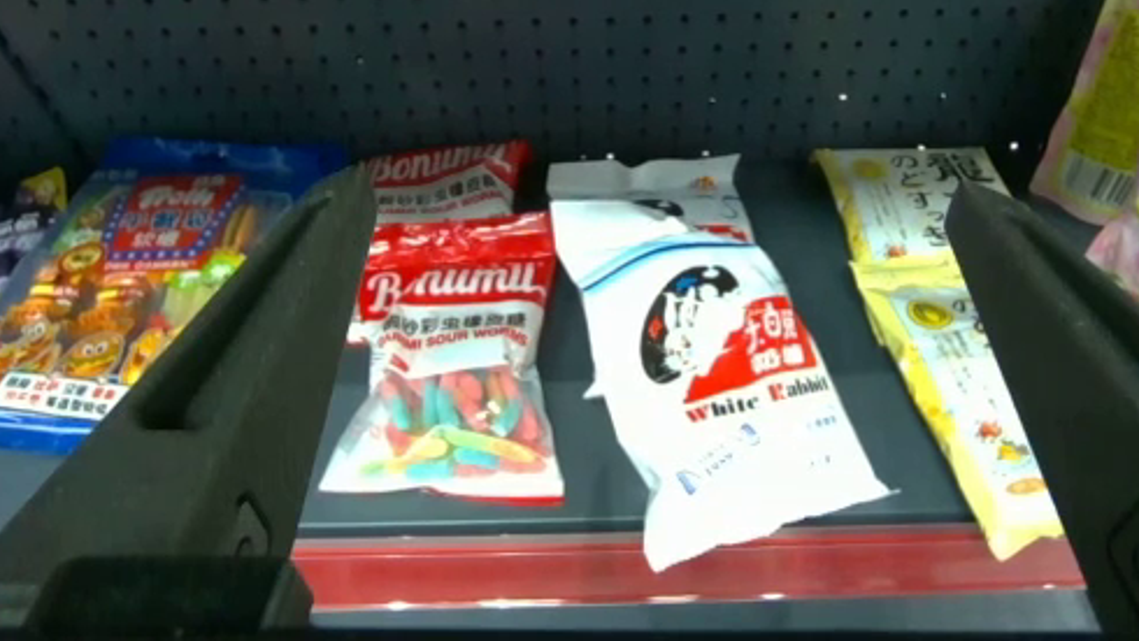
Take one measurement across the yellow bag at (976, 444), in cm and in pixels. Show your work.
Actual span ≈ 18.1 cm
Endpoints: (903, 269), (1020, 548)
Apparent span = sqrt((1020 - 903)^2 + (548 - 269)^2) = 303 px
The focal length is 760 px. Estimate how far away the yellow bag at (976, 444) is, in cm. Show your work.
Distance from the camera = focal length * actual span / apparent span = 760 * 18.1 / 303 = 45.4 cm
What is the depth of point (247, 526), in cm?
8.0
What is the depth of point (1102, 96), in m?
0.51
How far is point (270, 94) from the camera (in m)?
0.54
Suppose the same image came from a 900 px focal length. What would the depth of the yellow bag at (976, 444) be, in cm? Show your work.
Distance from the camera = focal length * actual span / apparent span = 900 * 18.1 / 303 = 53.8 cm
